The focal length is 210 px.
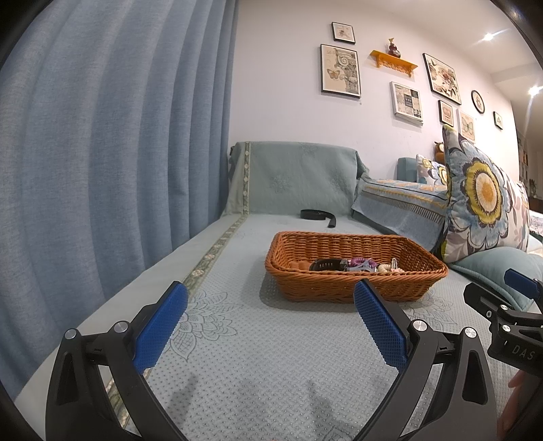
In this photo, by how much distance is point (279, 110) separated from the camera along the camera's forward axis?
129.6cm

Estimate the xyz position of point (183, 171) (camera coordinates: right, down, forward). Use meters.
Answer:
(-0.325, -0.196, 0.708)

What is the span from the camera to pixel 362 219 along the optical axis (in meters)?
1.054

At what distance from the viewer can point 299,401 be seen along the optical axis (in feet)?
0.428

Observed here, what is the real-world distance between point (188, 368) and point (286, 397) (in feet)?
0.329

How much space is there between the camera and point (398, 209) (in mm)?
735

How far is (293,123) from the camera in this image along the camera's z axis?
1.315m

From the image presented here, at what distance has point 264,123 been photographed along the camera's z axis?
1.317m

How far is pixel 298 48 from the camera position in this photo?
1169mm

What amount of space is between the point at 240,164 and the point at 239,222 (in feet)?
1.530

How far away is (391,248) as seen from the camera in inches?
15.88

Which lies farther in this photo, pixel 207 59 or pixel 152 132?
pixel 207 59

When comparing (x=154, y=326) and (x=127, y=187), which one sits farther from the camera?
(x=127, y=187)

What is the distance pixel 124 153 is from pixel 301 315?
0.491 m

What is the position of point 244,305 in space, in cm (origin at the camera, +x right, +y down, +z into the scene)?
(-3.8, 11.6, 28.3)

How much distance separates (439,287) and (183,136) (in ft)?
2.878

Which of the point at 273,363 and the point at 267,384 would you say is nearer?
the point at 267,384

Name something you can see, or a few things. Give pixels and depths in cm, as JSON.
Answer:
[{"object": "black belt", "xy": [317, 215], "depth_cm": 108.3}, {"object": "brown wicker basket", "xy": [305, 244], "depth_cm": 42.8}]
